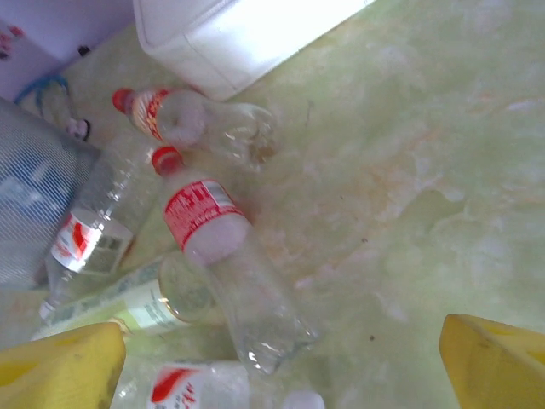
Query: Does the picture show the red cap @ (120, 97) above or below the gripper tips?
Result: above
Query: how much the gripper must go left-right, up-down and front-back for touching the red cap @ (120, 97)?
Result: 193 millimeters to the left / 22 millimeters up / 356 millimeters forward
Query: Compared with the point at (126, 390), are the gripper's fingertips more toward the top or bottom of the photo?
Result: top
